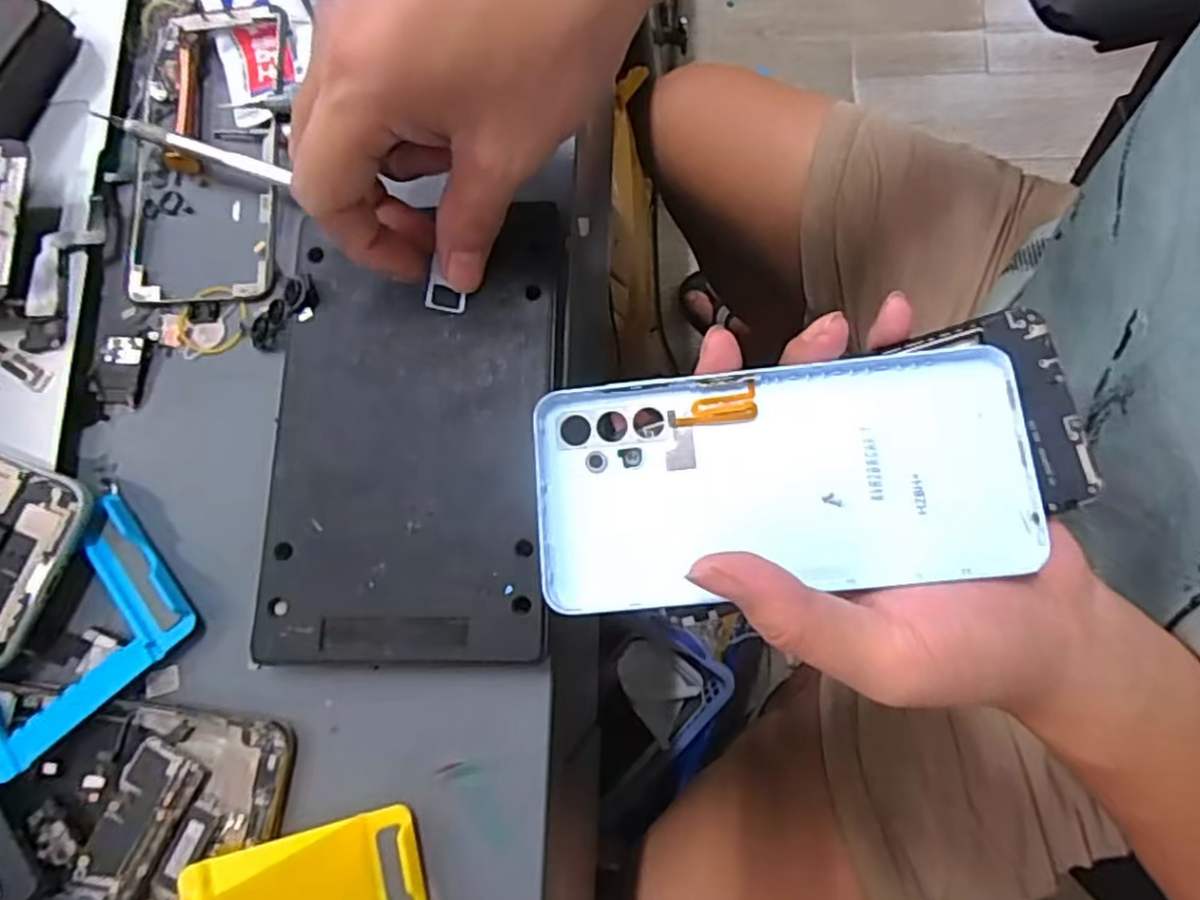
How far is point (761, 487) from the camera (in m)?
0.238
